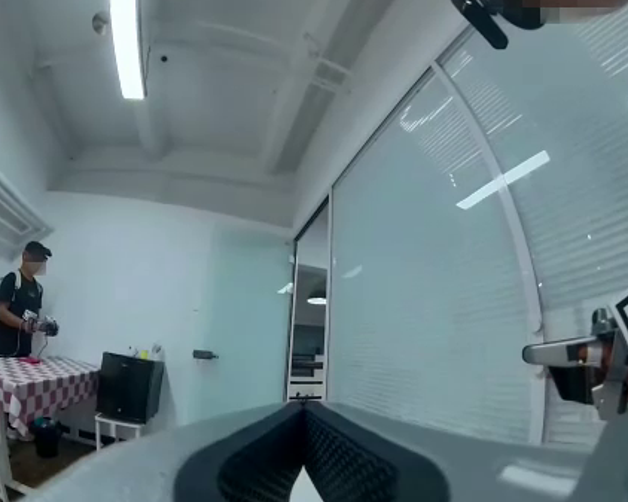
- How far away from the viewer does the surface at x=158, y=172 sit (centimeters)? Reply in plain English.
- Seen from the camera, the surface at x=158, y=172 lies at a depth of 239.2cm.
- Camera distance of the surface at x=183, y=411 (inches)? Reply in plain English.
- In this image, the depth of the surface at x=183, y=411 is roughly 58.7in.
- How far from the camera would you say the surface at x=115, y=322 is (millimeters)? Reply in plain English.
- From the viewpoint of this photo, the surface at x=115, y=322 is 1570mm away.
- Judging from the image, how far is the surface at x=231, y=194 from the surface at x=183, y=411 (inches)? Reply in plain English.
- A string stretched from the surface at x=231, y=194 to the surface at x=183, y=411 would measure 93.9in.
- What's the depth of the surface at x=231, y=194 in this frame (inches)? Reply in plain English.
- Along the camera's viewing axis, the surface at x=231, y=194 is 103.2in out.
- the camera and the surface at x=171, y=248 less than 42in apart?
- No.
